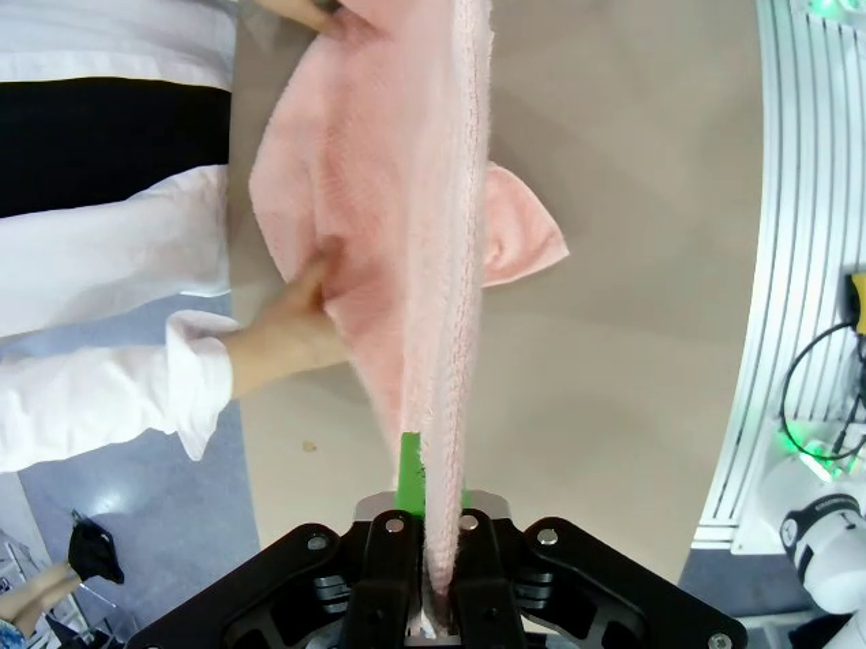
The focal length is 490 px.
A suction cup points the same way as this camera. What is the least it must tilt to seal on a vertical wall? 71 deg
